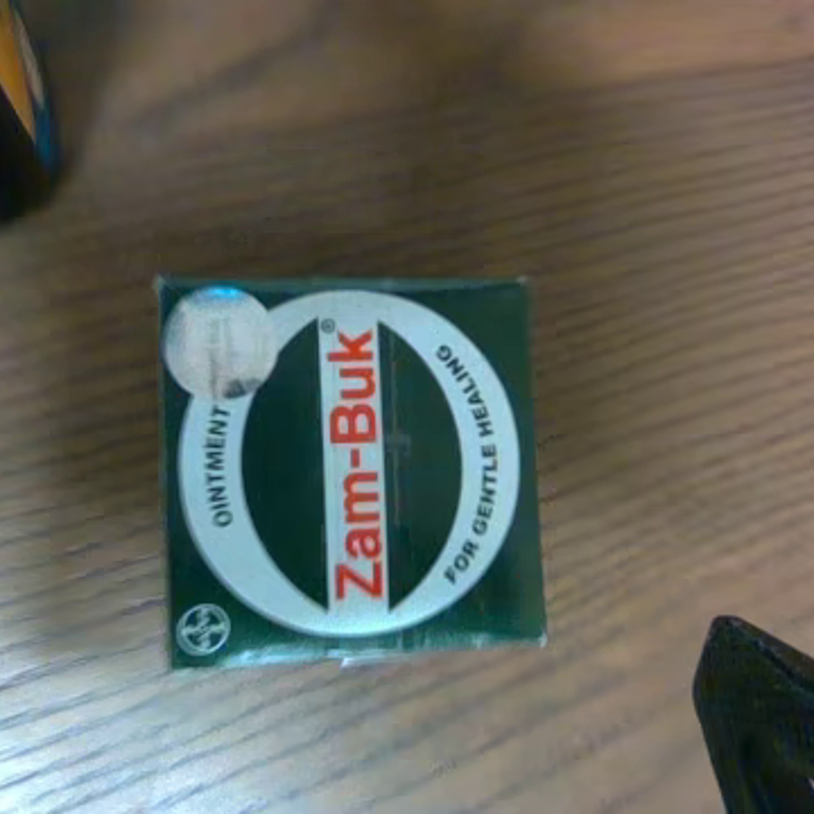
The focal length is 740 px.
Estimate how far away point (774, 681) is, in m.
0.08
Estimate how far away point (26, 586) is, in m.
0.13
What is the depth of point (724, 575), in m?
0.16
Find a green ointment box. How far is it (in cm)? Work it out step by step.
Pixel: (351, 421)
Edge pixels: (344, 281), (358, 659)
Size in pixels = √((358 - 344)² + (659 - 281)²) = 378 px
True size ≈ 6.0 cm
Depth = focal length · true size / size in pixels = 740 · 6.0 / 378 = 11.7 cm
